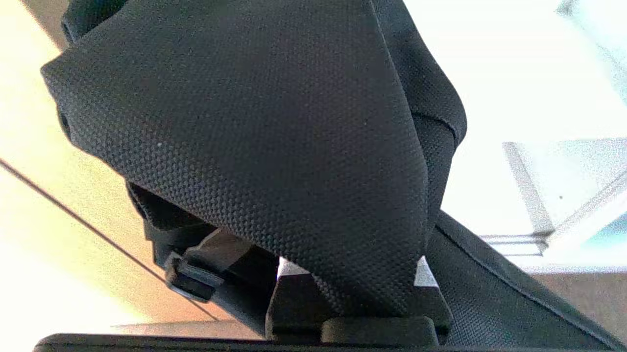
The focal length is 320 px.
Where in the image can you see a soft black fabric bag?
(254, 147)

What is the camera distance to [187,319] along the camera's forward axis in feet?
2.530

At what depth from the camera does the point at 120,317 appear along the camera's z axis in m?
0.755

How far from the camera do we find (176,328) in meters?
0.825

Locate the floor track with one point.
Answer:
[514, 243]

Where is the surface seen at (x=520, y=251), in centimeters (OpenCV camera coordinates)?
(63.1, 21.5, 96.3)

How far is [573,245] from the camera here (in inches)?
32.07

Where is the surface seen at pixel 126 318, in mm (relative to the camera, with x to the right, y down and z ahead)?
(-449, 329, 755)

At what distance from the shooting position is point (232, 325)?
0.825 metres

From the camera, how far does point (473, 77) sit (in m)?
0.681

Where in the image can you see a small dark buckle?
[188,280]

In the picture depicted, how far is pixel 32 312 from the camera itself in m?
0.705

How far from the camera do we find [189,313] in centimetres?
74.0
